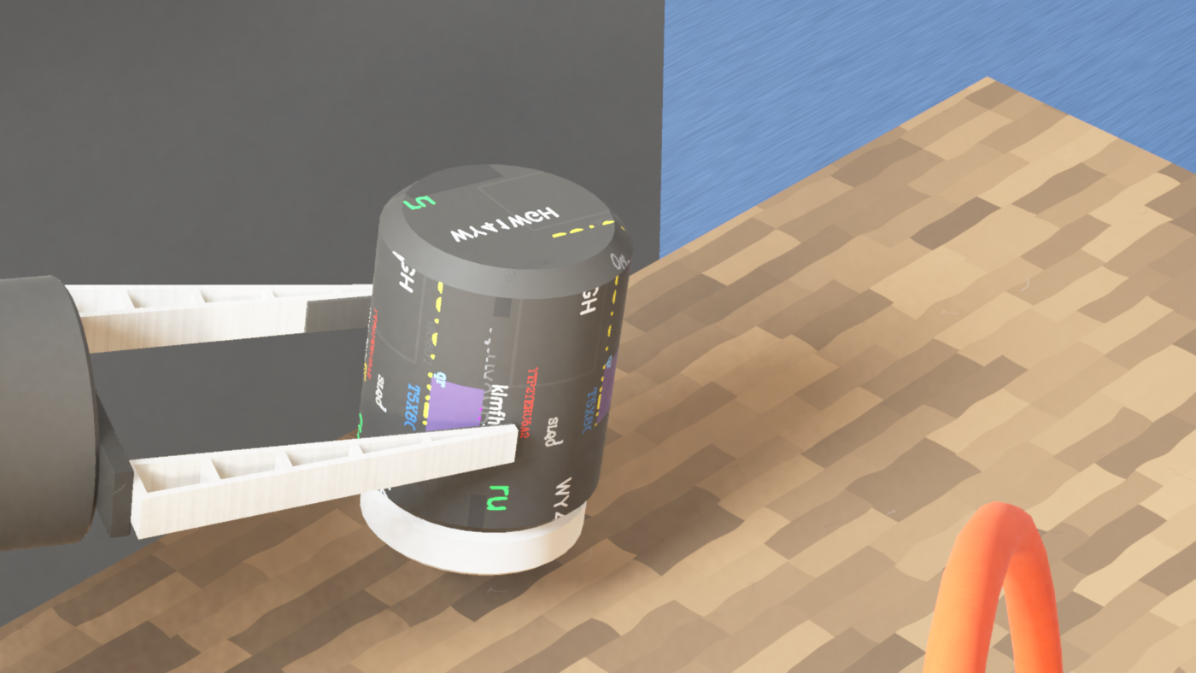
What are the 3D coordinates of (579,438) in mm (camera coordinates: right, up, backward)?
(-5, -30, -1021)

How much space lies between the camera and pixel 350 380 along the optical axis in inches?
56.17

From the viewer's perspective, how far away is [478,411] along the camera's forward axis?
100.2 cm

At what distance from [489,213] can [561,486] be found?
0.272 feet

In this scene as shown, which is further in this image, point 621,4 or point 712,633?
point 621,4

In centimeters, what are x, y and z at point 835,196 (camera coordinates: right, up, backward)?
(8.6, 5.0, -126.7)

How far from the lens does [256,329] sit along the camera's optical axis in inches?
41.20

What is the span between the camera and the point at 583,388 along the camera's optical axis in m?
1.011

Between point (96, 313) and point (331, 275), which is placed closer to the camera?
point (96, 313)

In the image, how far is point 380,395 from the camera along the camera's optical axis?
101.9 centimetres

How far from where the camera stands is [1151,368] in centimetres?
118.0

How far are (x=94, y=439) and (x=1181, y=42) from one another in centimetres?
188.5

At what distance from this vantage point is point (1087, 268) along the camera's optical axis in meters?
1.230

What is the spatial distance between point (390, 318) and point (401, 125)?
15.26 inches

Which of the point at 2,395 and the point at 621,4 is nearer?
the point at 2,395

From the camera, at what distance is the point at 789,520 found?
1110 mm

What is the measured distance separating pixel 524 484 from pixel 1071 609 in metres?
0.180

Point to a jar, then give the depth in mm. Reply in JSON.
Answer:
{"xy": [495, 348], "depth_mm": 991}
